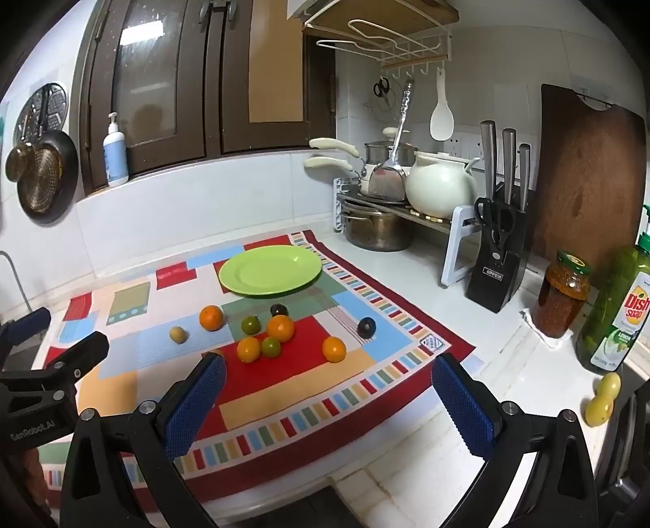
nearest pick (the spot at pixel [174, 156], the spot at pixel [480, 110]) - The spot at pixel [480, 110].
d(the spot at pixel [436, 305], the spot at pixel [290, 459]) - 34.8 centimeters.
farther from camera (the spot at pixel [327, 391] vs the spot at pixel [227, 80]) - The spot at pixel [227, 80].
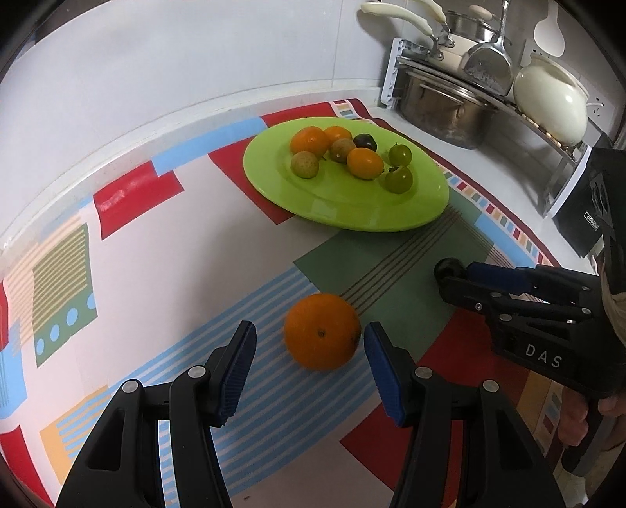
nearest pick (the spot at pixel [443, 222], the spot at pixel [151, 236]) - The spot at pixel [151, 236].
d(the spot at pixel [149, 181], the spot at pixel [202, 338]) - 19.5 centimeters.
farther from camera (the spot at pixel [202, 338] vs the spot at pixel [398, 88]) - The spot at pixel [398, 88].
